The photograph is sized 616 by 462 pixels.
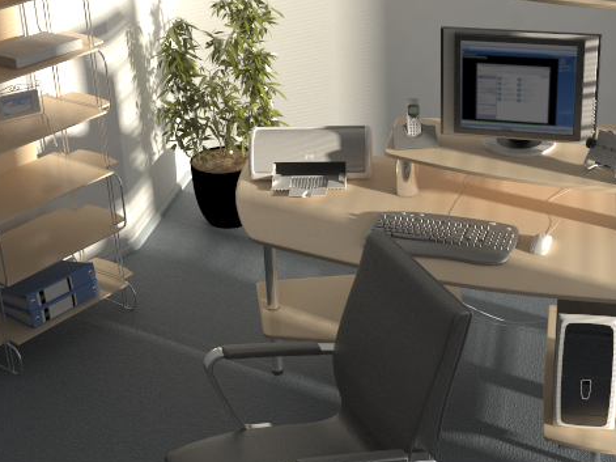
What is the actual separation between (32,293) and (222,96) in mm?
1292

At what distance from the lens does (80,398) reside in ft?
14.1

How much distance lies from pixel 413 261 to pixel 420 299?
0.46 ft

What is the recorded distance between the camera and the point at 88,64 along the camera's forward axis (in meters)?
4.86

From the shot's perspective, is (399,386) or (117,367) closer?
(399,386)

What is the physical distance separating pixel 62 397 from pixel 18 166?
95 centimetres

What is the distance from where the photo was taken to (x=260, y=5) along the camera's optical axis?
554 centimetres

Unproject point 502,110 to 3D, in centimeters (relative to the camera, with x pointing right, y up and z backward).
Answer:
(65, 40, -381)

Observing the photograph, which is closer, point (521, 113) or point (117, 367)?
point (521, 113)

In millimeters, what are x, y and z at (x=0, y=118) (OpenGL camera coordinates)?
(-1114, 410, -4268)

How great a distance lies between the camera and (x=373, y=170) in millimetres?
4179

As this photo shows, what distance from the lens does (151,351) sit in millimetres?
4546

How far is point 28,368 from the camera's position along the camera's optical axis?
4.48 meters

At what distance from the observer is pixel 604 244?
359 centimetres

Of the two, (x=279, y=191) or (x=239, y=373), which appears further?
(x=239, y=373)

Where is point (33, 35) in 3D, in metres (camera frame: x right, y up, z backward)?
(-1.03, 0.73, -4.38)

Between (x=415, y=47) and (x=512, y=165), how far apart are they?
1823 millimetres

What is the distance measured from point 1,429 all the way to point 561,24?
9.82 ft

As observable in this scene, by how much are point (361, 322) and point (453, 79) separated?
1.14 meters

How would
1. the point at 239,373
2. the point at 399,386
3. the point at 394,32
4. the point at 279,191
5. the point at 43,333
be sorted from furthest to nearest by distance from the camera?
1. the point at 394,32
2. the point at 43,333
3. the point at 239,373
4. the point at 279,191
5. the point at 399,386

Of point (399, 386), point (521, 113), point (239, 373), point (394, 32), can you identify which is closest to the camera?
point (399, 386)

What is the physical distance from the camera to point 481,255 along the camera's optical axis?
353 centimetres

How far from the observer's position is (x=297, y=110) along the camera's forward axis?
5742mm
